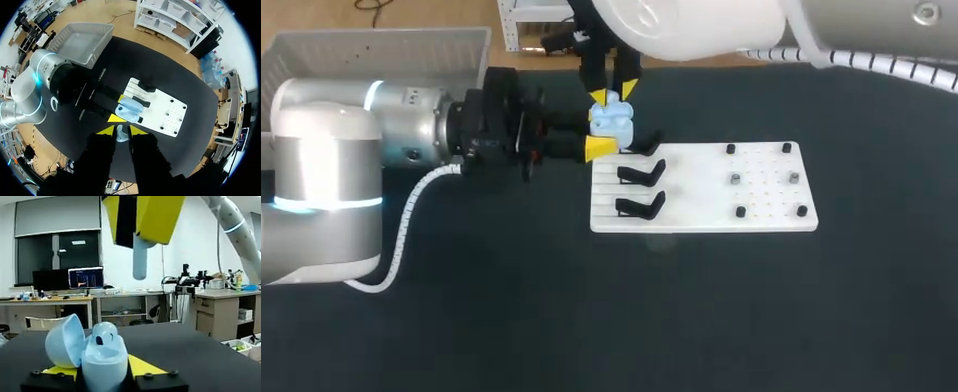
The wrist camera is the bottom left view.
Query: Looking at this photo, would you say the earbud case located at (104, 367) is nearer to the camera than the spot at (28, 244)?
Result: yes
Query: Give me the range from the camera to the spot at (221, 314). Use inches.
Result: 69.0in
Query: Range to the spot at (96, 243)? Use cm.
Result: 288.5cm
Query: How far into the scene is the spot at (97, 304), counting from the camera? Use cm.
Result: 251.2cm
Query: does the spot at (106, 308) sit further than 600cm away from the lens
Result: no
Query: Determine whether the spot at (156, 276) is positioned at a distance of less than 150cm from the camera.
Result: no
